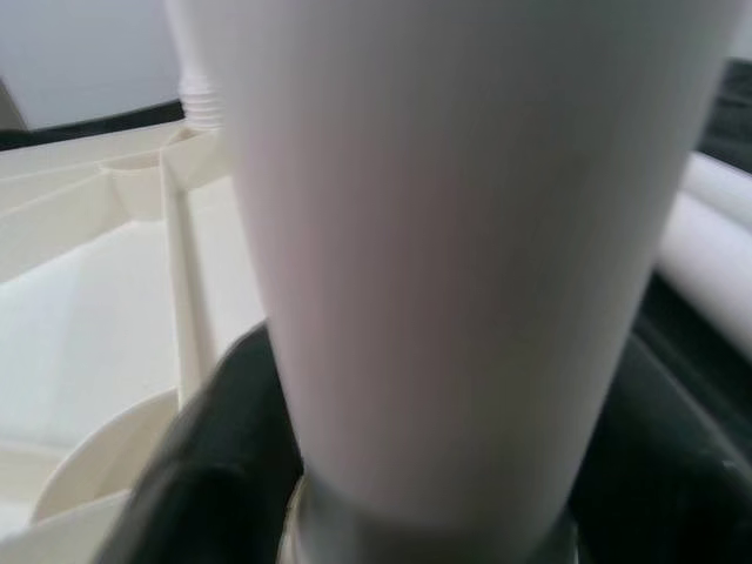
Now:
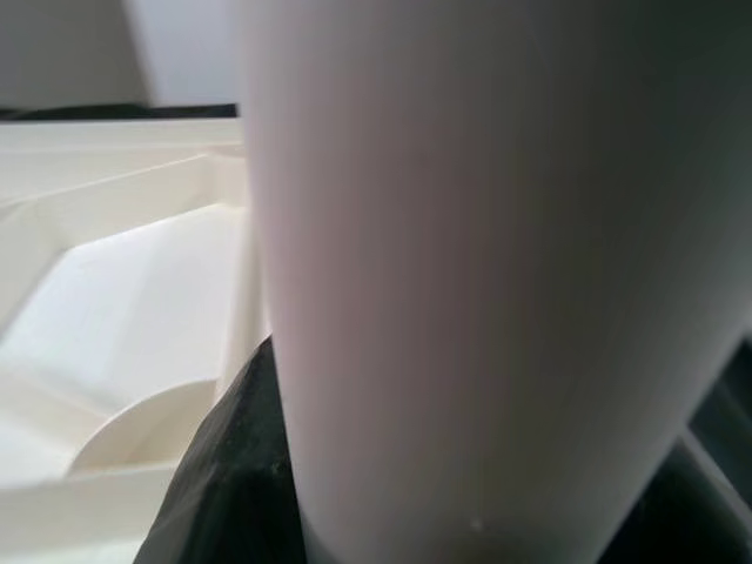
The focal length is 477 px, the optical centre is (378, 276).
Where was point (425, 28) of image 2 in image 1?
out of view
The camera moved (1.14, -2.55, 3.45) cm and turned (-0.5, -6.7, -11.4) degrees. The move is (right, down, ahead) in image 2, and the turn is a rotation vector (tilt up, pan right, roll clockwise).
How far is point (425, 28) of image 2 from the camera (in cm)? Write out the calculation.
In image 1: out of view, so can't triangulate
Depth ≈ 4.2 cm
